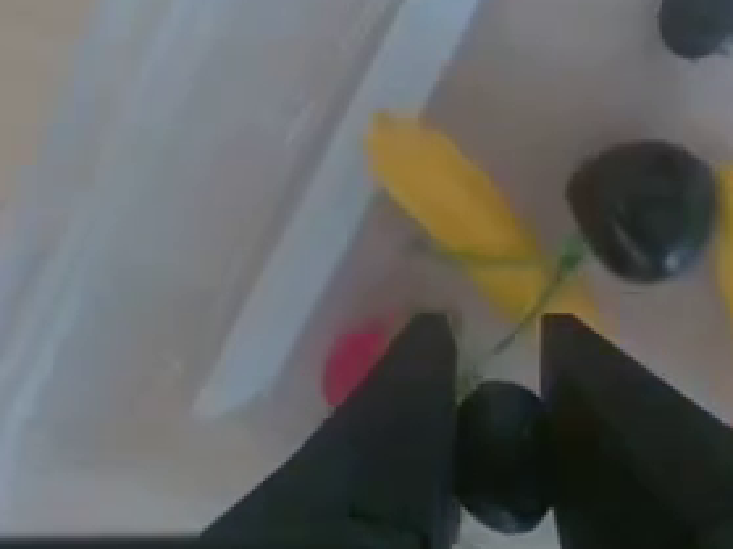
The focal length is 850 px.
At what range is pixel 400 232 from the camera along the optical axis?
0.539 feet

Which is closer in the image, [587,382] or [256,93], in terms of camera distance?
[587,382]

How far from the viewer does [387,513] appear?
60 mm

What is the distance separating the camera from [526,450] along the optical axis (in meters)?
0.096

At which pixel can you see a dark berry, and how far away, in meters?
(505, 455), 0.095 meters

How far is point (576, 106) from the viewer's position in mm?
153

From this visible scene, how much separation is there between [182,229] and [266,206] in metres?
0.017

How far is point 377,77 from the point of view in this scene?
0.504 feet

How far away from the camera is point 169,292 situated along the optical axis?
17.2cm

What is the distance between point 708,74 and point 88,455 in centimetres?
14.6

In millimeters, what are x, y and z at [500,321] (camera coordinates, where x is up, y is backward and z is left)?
(-9, -167, -26)

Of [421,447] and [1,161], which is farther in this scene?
[1,161]

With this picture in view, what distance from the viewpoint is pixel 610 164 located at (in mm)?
142

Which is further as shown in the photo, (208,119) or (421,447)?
(208,119)

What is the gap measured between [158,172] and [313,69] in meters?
0.036

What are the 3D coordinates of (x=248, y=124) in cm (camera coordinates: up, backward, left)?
(2.8, -15.8, 2.2)

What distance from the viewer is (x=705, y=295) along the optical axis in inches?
6.48
